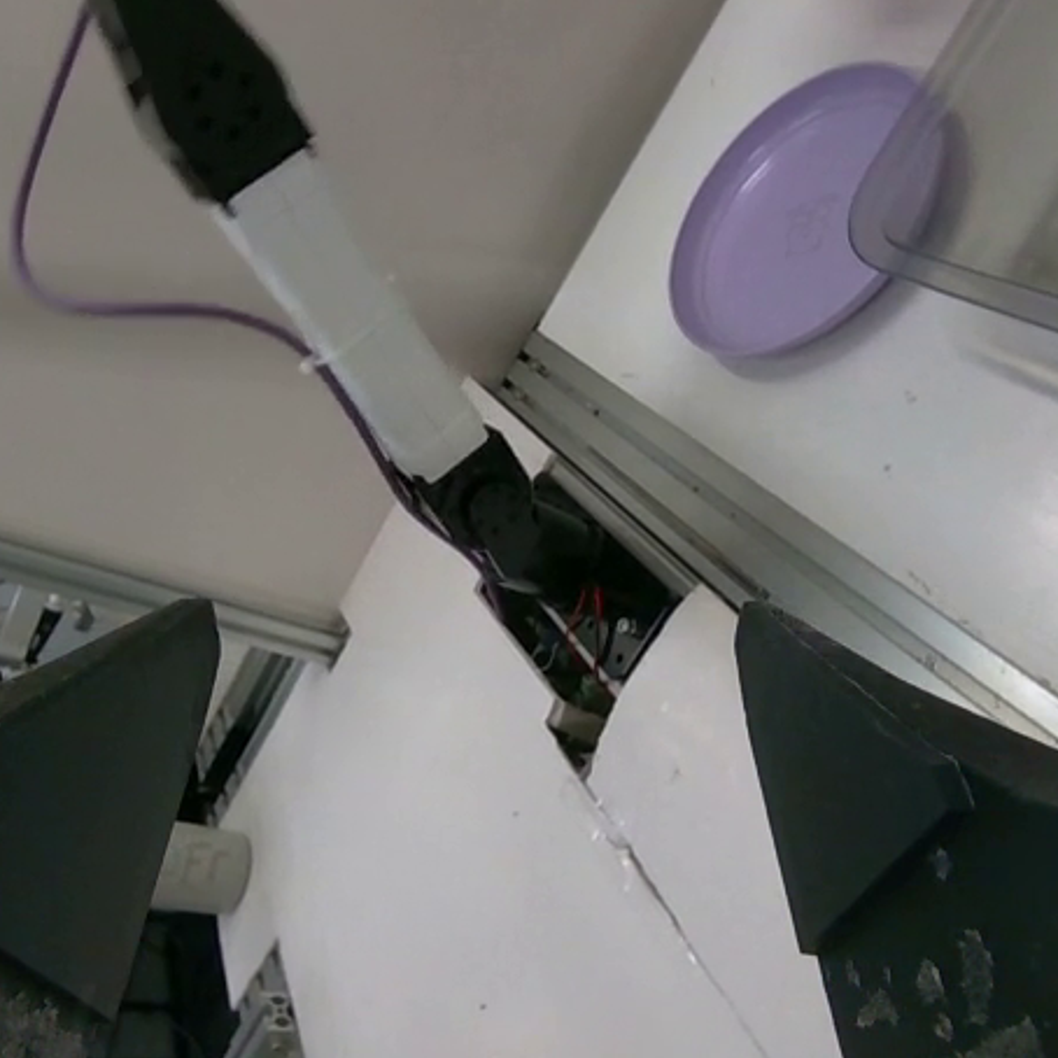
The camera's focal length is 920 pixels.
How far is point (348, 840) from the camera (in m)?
0.783
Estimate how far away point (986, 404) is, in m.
0.444
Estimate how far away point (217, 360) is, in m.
0.779
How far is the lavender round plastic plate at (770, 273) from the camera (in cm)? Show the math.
Real size ~ 18.6 cm
Edges: (763, 353), (812, 80)
Size in pixels = sqrt((812 - 763)**2 + (353 - 80)**2) = 277 px
Distance from the camera = focal length * real size / size in pixels = 920 * 18.6 / 277 = 61.8 cm
